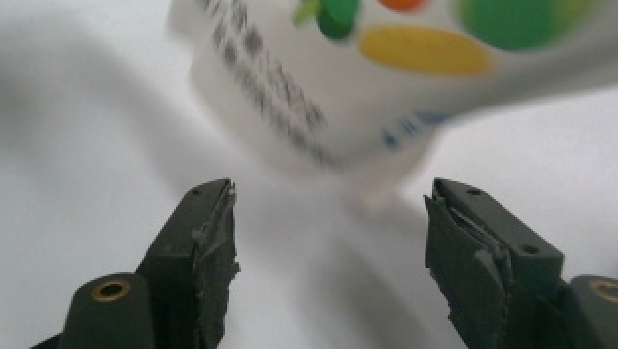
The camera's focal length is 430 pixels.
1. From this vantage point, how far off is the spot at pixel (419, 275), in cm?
12.8
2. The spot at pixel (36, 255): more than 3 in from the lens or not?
yes
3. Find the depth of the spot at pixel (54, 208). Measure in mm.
155
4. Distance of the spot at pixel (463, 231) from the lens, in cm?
8.1
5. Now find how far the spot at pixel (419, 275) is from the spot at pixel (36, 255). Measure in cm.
12.8
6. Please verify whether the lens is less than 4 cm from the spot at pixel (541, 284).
no
